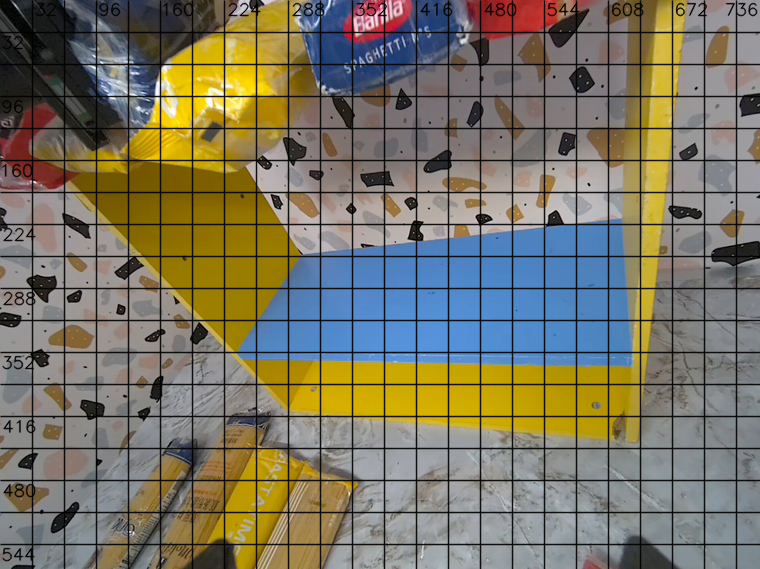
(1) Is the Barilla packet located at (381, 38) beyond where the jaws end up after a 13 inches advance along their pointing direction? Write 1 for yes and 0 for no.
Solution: 0
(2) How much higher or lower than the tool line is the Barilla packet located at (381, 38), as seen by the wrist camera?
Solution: Up 4.6 inches.
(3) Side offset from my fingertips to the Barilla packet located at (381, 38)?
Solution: Left 0.7 inches.
